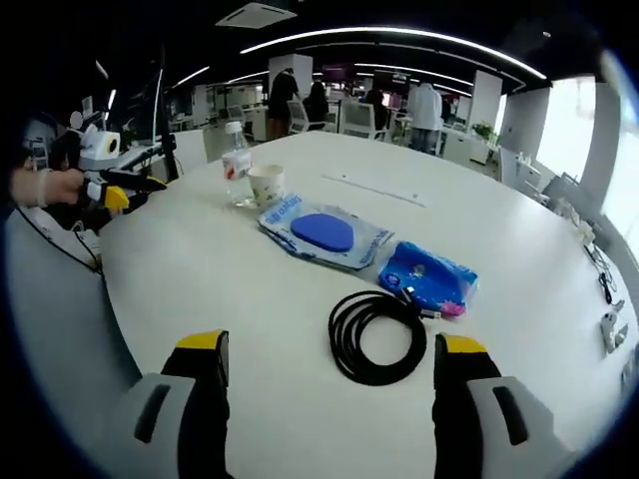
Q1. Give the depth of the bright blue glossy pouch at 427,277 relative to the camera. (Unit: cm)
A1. 27.1

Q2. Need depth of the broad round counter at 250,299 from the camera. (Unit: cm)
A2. 24.7

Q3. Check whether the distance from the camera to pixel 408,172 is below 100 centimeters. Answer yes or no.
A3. yes

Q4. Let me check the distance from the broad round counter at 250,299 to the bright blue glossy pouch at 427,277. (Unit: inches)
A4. 9.5

